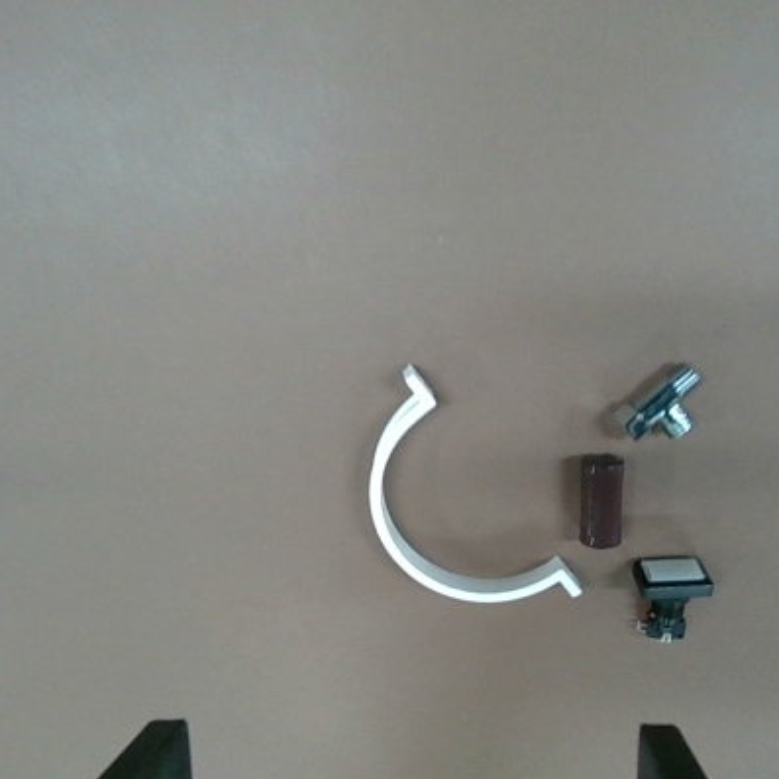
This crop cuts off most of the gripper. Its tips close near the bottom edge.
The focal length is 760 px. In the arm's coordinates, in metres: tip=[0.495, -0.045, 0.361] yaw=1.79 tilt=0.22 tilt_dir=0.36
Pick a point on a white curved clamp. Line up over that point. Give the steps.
White curved clamp: at (387, 519)
Spot straight below the gripper: (427, 415)
Error right in the image: about -0.030 m
Error up in the image: about -0.072 m
Image right, in the arm's axes = (cos(yaw), sin(yaw)) = (cos(1.79), sin(1.79)) = (-0.217, 0.976)
Image up, in the arm's axes = (-sin(yaw), cos(yaw)) = (-0.976, -0.217)
Move = error right * image right + error up * image up = -0.030 * (-0.217, 0.976) + (-0.072) * (-0.976, -0.217) = (0.077, -0.014) m
Target = tip + move = (0.495, -0.045) + (0.077, -0.014) = (0.572, -0.059) m
Length of the move = sqrt(0.077^2 + (-0.014)^2) = 0.078 m
Already lined up (within 0.02 m)? 0.078 >= 0.02, so no
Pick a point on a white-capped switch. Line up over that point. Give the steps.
White-capped switch: at (672, 581)
Spot straight below the gripper: (427, 415)
Error right in the image: about 0.166 m
Error up in the image: about -0.122 m
Image right, in the arm's axes = (cos(yaw), sin(yaw)) = (cos(1.79), sin(1.79)) = (-0.217, 0.976)
Image up, in the arm's axes = (-sin(yaw), cos(yaw)) = (-0.976, -0.217)
Move = error right * image right + error up * image up = 0.166 * (-0.217, 0.976) + (-0.122) * (-0.976, -0.217) = (0.083, 0.188) m
Target = tip + move = (0.495, -0.045) + (0.083, 0.188) = (0.578, 0.143) m
Length of the move = sqrt(0.083^2 + 0.188^2) = 0.206 m
Already lined up (within 0.02 m)? 0.206 >= 0.02, so no
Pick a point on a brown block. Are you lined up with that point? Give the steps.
Brown block: at (597, 501)
Spot straight below the gripper: (427, 415)
Error right in the image: about 0.113 m
Error up in the image: about -0.062 m
Image right, in the arm's axes = (cos(yaw), sin(yaw)) = (cos(1.79), sin(1.79)) = (-0.217, 0.976)
Image up, in the arm's axes = (-sin(yaw), cos(yaw)) = (-0.976, -0.217)
Move = error right * image right + error up * image up = 0.113 * (-0.217, 0.976) + (-0.062) * (-0.976, -0.217) = (0.036, 0.124) m
Target = tip + move = (0.495, -0.045) + (0.036, 0.124) = (0.531, 0.079) m
Length of the move = sqrt(0.036^2 + 0.124^2) = 0.129 m
Lined up (within 0.02 m)? 0.129 >= 0.02, so no
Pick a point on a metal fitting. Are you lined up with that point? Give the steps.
Metal fitting: at (666, 403)
Spot straight below the gripper: (427, 415)
Error right in the image: about 0.158 m
Error up in the image: about 0.004 m
Image right, in the arm's axes = (cos(yaw), sin(yaw)) = (cos(1.79), sin(1.79)) = (-0.217, 0.976)
Image up, in the arm's axes = (-sin(yaw), cos(yaw)) = (-0.976, -0.217)
Move = error right * image right + error up * image up = 0.158 * (-0.217, 0.976) + 0.004 * (-0.976, -0.217) = (-0.038, 0.153) m
Target = tip + move = (0.495, -0.045) + (-0.038, 0.153) = (0.457, 0.108) m
Length of the move = sqrt((-0.038)^2 + 0.153^2) = 0.158 m
Lined up (within 0.02 m)? 0.158 >= 0.02, so no
